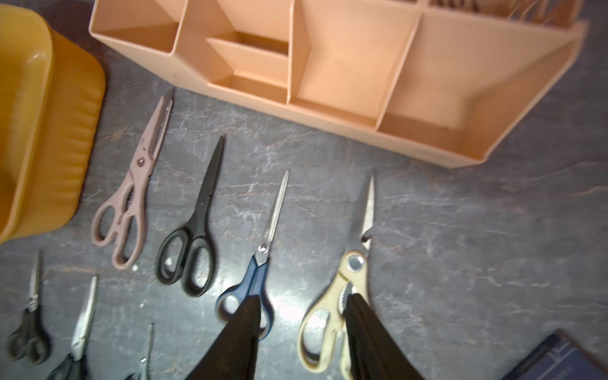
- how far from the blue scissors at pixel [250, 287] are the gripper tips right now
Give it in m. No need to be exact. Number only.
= 0.16
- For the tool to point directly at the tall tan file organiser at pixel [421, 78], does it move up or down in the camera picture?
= up
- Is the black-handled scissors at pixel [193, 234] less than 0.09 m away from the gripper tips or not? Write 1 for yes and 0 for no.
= 0
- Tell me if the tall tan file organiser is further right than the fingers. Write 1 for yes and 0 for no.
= 1
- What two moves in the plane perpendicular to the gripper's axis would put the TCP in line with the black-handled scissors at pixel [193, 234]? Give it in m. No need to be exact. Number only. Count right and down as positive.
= [-0.13, 0.07]
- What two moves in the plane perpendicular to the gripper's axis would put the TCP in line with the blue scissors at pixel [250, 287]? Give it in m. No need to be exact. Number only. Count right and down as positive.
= [-0.06, 0.11]
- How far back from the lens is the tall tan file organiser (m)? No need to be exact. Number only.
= 0.19
